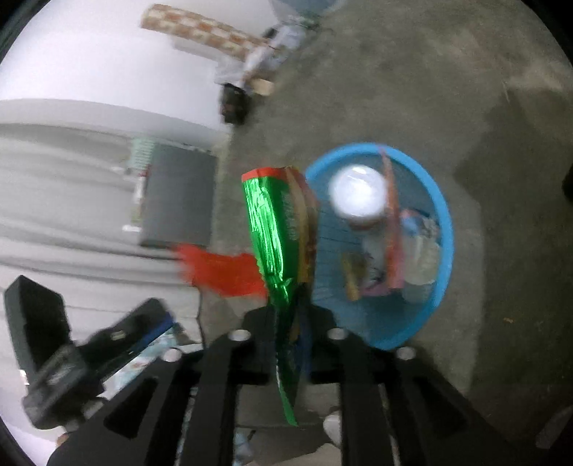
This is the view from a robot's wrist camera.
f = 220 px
How far off is the white-capped bottle at column 356, row 195 from whoever took this picture? Tell me briefly. -> Maybe 211 millimetres.
How far back from the lens is the spot at pixel column 306, row 384? Tell me briefly. -> Estimated at 529 millimetres.
What's the distance to the spot at pixel column 142, row 89 from the camera position? Tell me briefly. -> Approximately 877 millimetres.
How far apart, point to point, are the white-capped bottle at column 356, row 195 and the spot at pixel column 306, row 384? Tell me briefly. -> That's roughly 565 millimetres.
How much depth separates the spot at pixel column 433, row 157 from the spot at pixel column 156, row 129? Tell me briefly. -> Looks like 715 millimetres.
